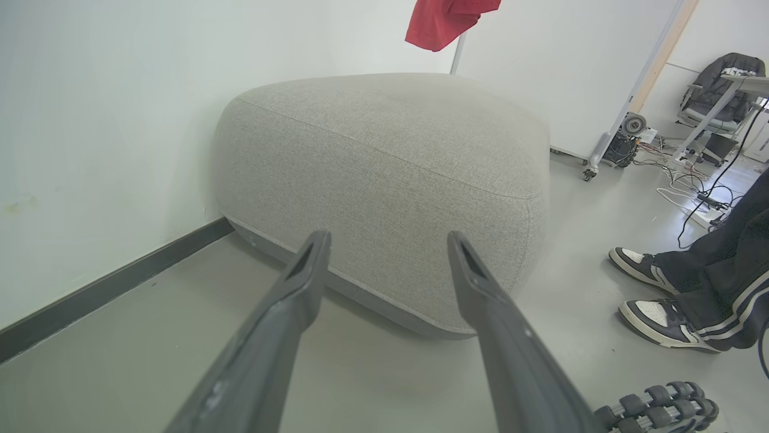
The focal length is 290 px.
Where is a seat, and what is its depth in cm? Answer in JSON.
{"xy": [384, 151], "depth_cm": 39.2}
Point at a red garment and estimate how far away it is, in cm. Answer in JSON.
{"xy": [444, 21], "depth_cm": 39.5}
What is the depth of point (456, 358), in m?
0.53
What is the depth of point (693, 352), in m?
0.66
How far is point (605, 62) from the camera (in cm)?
134.8
